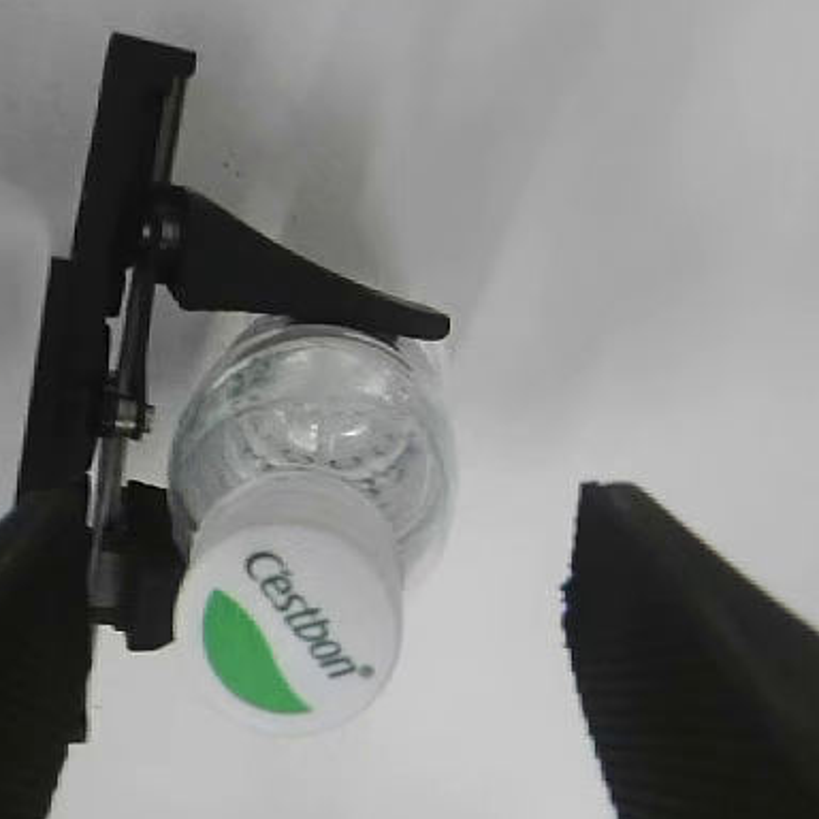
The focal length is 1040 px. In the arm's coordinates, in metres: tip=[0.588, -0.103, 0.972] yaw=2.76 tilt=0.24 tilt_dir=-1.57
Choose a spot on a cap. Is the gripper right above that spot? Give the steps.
Cap: at (291, 623)
Where the gripper would land: (351, 483)
Offset right in the image ≈ -0.008 m
Offset up in the image ≈ -0.016 m
Image right, in the arm's axes = (cos(yaw), sin(yaw)) = (cos(2.76), sin(2.76)) = (-0.928, 0.372)
Image up, in the arm's axes = (-sin(yaw), cos(yaw)) = (-0.372, -0.928)
Move = offset right · image right + offset up · image up = -0.008 · (-0.928, 0.372) + (-0.016) · (-0.372, -0.928) = (0.013, 0.012) m
New position = tip + move = (0.588, -0.103) + (0.013, 0.012) = (0.601, -0.091) m
Distance to move = √(0.013² + 0.012²) = 0.018 m
Lined up (within 0.02 m)? 0.018 < 0.02, so yes
